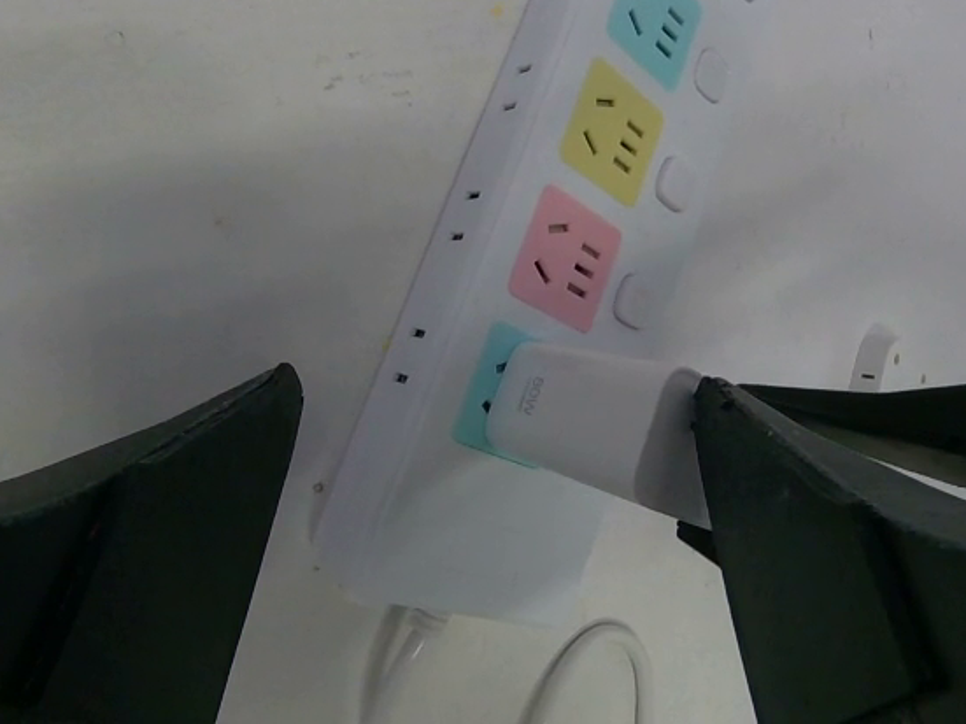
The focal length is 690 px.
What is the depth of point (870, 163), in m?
0.356
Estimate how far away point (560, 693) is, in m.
0.247
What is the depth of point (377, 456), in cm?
17.6
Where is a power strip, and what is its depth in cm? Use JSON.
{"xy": [575, 205], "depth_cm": 19.7}
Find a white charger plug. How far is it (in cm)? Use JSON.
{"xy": [598, 418], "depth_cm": 15.3}
